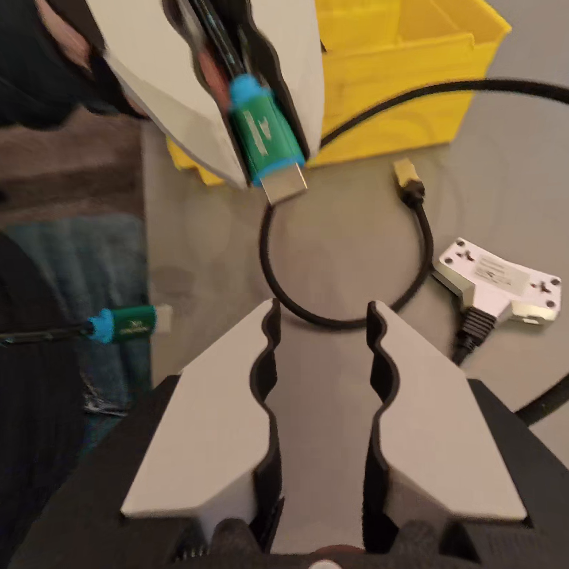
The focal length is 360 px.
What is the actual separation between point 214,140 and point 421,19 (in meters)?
0.419

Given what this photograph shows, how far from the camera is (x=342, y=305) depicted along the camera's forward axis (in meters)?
0.284

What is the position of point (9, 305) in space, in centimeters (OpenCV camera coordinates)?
(-20.0, 2.1, 28.7)

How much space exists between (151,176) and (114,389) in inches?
8.52

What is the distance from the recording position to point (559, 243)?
0.991ft

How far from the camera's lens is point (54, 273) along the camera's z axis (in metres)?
0.329

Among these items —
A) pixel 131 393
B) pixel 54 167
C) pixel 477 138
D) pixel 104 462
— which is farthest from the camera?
pixel 54 167

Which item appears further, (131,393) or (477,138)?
(477,138)

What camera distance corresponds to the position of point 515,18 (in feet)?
1.849

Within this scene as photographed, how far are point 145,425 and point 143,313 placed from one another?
133 millimetres

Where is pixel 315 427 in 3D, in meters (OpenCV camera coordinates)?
(0.022, 0.098, 0.226)

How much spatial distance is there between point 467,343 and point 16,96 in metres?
0.350

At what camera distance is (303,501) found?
0.199 metres

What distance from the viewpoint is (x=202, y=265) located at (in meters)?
0.320

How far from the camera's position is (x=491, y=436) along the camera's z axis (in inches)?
2.68

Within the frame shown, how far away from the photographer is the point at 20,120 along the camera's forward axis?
30.6 centimetres

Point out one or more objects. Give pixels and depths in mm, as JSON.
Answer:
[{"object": "white switch", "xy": [501, 287], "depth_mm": 258}, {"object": "yellow bin", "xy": [404, 52], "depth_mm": 307}, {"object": "gold plug", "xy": [407, 181], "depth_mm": 346}]
